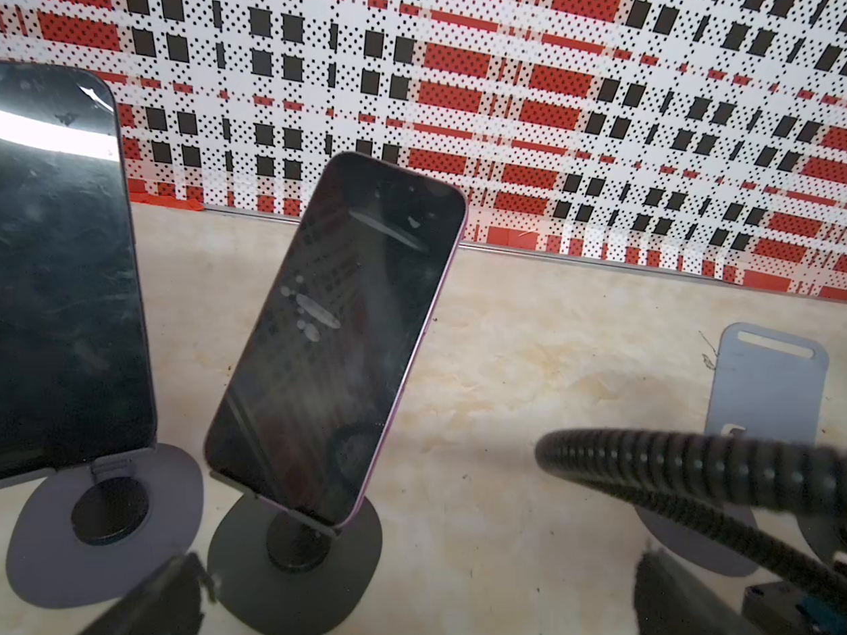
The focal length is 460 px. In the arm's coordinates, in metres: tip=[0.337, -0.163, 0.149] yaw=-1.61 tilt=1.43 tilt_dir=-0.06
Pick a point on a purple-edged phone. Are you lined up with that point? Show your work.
Purple-edged phone: pixel (336, 340)
Where the gripper would land if lowered vertically: below the picture
Offset right in the picture ≈ -0.028 m
Offset up in the picture ≈ 0.110 m
Picture right, in the arm's axes = (cos(yaw), sin(yaw)) = (cos(-1.61), sin(-1.61)) = (-0.039, -0.999)
Picture up, in the arm's axes = (-sin(yaw), cos(yaw)) = (0.999, -0.039)
Move = offset right · picture right + offset up · picture up = -0.028 · (-0.039, -0.999) + 0.110 · (0.999, -0.039) = (0.111, 0.024) m
New position = tip + move = (0.337, -0.163) + (0.111, 0.024) = (0.448, -0.139) m
Length of the move = √(0.111² + 0.024²) = 0.114 m
Lined up (within 0.02 m)? 0.114 ≥ 0.02, so no
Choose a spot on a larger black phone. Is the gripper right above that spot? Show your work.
Larger black phone: pixel (5, 270)
Where the gripper would land if lowered vertically: below the picture
Offset right in the picture ≈ -0.153 m
Offset up in the picture ≈ 0.104 m
Picture right, in the arm's axes = (cos(yaw), sin(yaw)) = (cos(-1.61), sin(-1.61)) = (-0.039, -0.999)
Picture up, in the arm's axes = (-sin(yaw), cos(yaw)) = (0.999, -0.039)
Move = offset right · picture right + offset up · picture up = -0.153 · (-0.039, -0.999) + 0.104 · (0.999, -0.039) = (0.110, 0.149) m
New position = tip + move = (0.337, -0.163) + (0.110, 0.149) = (0.447, -0.014) m
Length of the move = √(0.110² + 0.149²) = 0.185 m
Lined up (within 0.02 m)? 0.185 ≥ 0.02, so no
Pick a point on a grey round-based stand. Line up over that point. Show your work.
Grey round-based stand: pixel (42, 550)
Where the gripper would land if lowered vertically: below the picture
Offset right in the picture ≈ -0.154 m
Offset up in the picture ≈ 0.073 m
Picture right, in the arm's axes = (cos(yaw), sin(yaw)) = (cos(-1.61), sin(-1.61)) = (-0.039, -0.999)
Picture up, in the arm's axes = (-sin(yaw), cos(yaw)) = (0.999, -0.039)
Move = offset right · picture right + offset up · picture up = -0.154 · (-0.039, -0.999) + 0.073 · (0.999, -0.039) = (0.079, 0.151) m
New position = tip + move = (0.337, -0.163) + (0.079, 0.151) = (0.416, -0.012) m
Length of the move = √(0.079² + 0.151²) = 0.170 m
Lined up before the move (within 0.02 m)? 0.170 ≥ 0.02, so no
